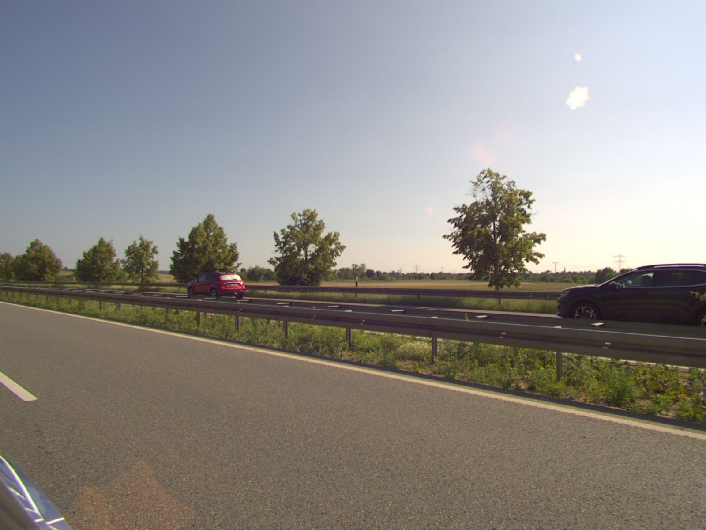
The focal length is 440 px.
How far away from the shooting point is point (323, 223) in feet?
107

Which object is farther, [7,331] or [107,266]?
[107,266]

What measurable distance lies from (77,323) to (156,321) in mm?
2347

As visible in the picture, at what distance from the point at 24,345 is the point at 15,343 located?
49 cm

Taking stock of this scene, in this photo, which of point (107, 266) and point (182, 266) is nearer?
point (182, 266)

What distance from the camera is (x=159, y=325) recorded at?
41.4 feet

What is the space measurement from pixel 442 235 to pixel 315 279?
11627mm

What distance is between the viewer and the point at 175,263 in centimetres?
4191

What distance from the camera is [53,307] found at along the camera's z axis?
20.4m

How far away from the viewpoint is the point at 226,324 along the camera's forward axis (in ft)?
40.0

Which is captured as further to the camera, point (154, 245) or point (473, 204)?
point (154, 245)

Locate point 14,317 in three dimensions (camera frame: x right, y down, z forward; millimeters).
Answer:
(-11961, 1788, 16031)

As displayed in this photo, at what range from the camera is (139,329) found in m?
11.7

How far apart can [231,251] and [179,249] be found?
4699 mm

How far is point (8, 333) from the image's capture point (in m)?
11.3

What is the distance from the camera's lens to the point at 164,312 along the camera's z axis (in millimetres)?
15898

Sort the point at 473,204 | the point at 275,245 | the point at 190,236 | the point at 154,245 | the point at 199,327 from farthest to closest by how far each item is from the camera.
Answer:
1. the point at 154,245
2. the point at 190,236
3. the point at 275,245
4. the point at 473,204
5. the point at 199,327

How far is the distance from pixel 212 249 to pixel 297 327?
111 feet

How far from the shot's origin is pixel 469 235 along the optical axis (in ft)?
67.3

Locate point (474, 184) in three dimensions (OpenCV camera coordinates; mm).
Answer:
(6339, -4079, 22674)

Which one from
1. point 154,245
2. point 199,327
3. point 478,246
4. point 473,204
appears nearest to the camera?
point 199,327

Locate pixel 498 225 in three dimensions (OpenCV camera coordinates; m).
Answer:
(7.99, -2.14, 23.87)

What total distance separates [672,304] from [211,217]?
3958cm
